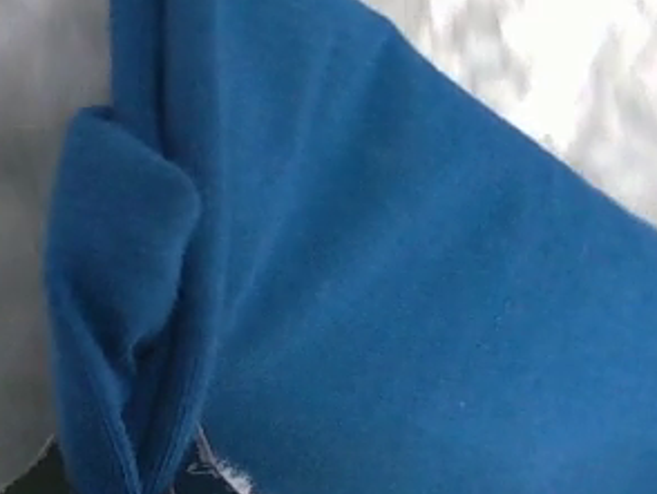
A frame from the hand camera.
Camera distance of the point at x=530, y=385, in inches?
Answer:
8.3 in from the camera.
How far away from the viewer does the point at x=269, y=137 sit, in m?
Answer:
Maybe 0.148 m.
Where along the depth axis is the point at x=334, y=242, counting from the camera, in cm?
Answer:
Somewhere near 16.6 cm.
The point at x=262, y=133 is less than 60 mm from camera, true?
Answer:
nope
